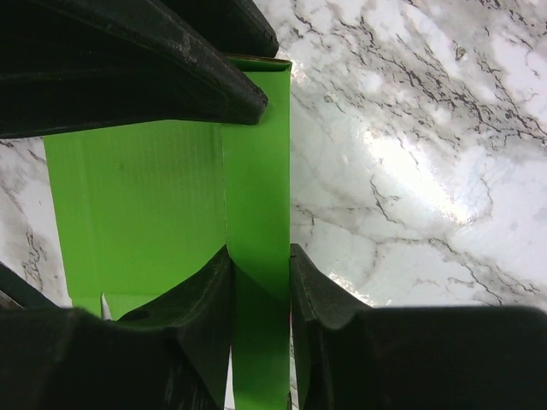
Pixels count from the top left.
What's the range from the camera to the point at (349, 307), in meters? Roughly 0.078m
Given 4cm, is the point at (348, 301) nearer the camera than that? Nope
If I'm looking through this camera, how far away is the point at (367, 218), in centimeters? Roughly 19.3cm
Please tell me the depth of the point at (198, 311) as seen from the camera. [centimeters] Roughly 7.6cm
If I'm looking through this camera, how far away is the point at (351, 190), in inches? Roughly 7.5in
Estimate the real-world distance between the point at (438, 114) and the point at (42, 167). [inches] Roughly 9.1in
